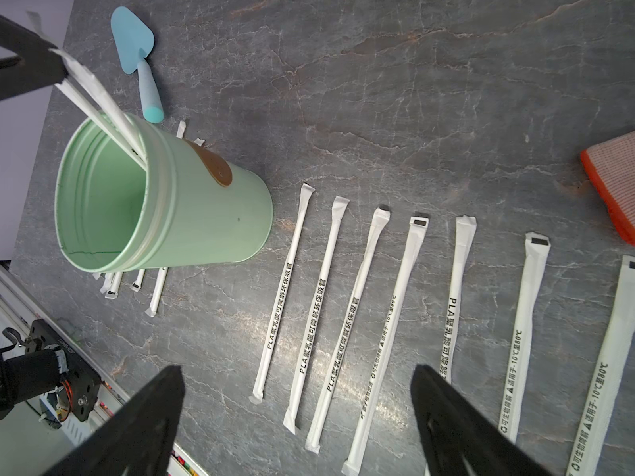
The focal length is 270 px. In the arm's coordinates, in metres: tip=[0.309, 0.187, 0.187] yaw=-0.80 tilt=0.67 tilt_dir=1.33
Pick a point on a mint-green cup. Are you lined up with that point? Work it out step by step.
Mint-green cup: pixel (191, 214)
Going straight down, the gripper lands at: (367, 306)
Error right in the picture ≈ -0.107 m
Error up in the picture ≈ 0.071 m
Picture right, in the arm's axes = (cos(yaw), sin(yaw)) = (cos(-0.80), sin(-0.80)) = (0.697, -0.717)
Picture up, in the arm's axes = (-sin(yaw), cos(yaw)) = (0.717, 0.697)
Move = error right × picture right + error up × picture up = -0.107 × (0.697, -0.717) + 0.071 × (0.717, 0.697) = (-0.024, 0.126) m
New position = tip + move = (0.309, 0.187) + (-0.024, 0.126) = (0.285, 0.313) m
Distance to move = √((-0.024)² + 0.126²) = 0.128 m
Lined up (within 0.02 m)? 0.128 ≥ 0.02, so no
